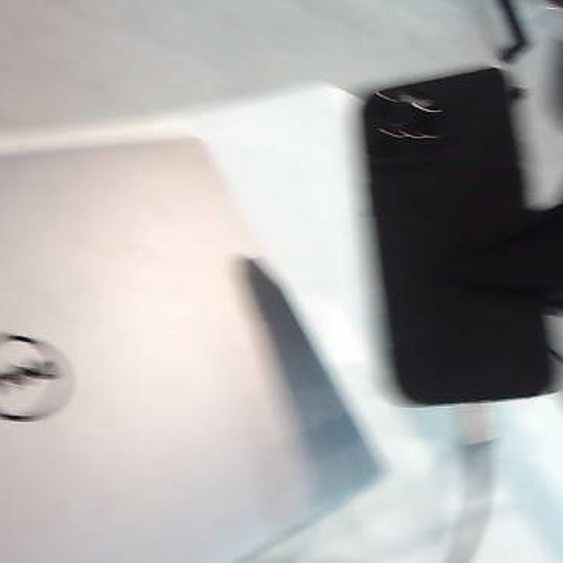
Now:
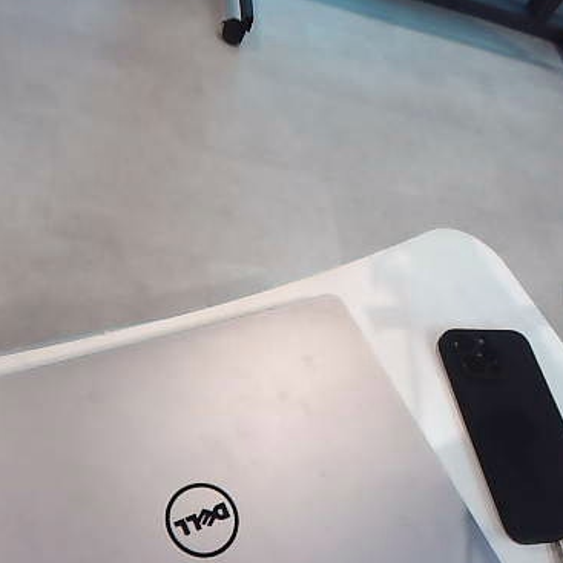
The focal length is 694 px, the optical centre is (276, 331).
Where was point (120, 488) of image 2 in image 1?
out of view
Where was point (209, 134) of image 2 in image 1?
out of view
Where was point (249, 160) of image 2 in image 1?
[129, 34]
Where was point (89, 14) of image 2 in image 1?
out of view
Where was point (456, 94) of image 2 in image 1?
out of view
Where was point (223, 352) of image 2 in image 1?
[57, 187]
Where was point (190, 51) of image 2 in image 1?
out of view
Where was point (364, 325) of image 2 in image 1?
[234, 182]
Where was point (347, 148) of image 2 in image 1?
[238, 34]
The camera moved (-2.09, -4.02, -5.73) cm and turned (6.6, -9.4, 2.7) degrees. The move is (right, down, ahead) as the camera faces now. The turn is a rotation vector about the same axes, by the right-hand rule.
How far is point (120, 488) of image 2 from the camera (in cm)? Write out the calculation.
Match in image 1: out of view, so can't triangulate
Depth ≈ 36.8 cm
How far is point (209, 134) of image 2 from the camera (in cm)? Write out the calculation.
Match in image 1: out of view, so can't triangulate
Depth ≈ 163.4 cm
